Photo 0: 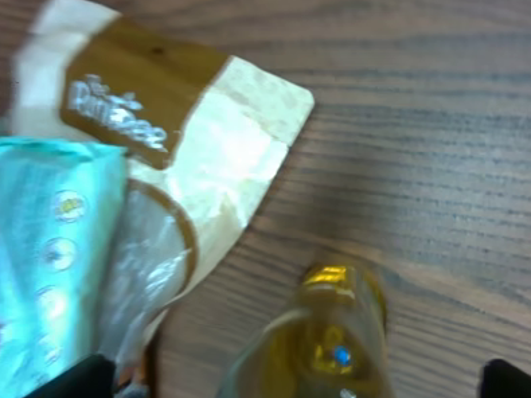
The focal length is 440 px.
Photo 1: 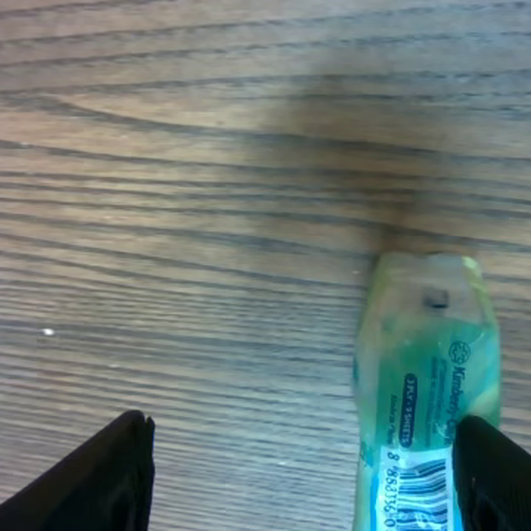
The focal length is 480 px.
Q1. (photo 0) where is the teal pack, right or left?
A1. left

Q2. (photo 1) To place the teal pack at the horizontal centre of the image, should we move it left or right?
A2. left

